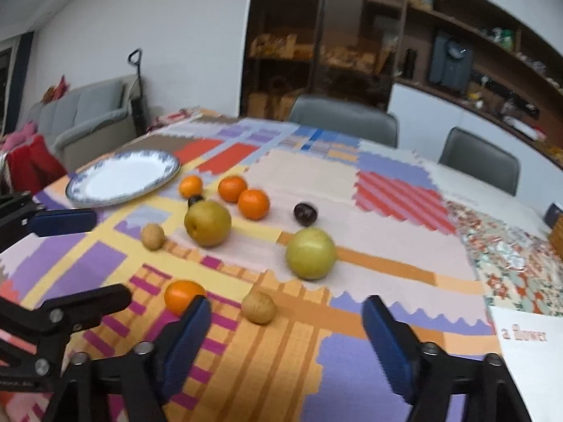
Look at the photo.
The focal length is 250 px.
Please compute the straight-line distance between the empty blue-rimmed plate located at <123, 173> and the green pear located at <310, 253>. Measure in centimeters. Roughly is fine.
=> That's roughly 37cm.
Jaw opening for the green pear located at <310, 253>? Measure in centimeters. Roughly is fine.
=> I'd put it at 5cm.
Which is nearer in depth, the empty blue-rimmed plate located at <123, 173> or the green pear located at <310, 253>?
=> the green pear
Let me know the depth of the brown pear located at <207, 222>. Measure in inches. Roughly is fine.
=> The depth is 9in.
